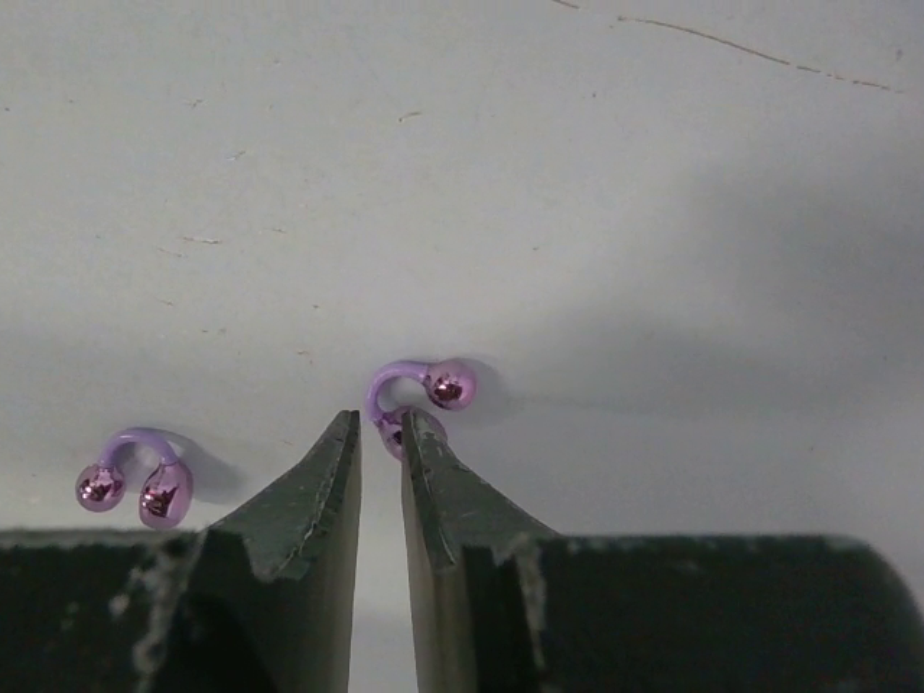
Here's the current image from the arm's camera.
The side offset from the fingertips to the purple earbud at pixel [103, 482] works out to 7.4 centimetres left.
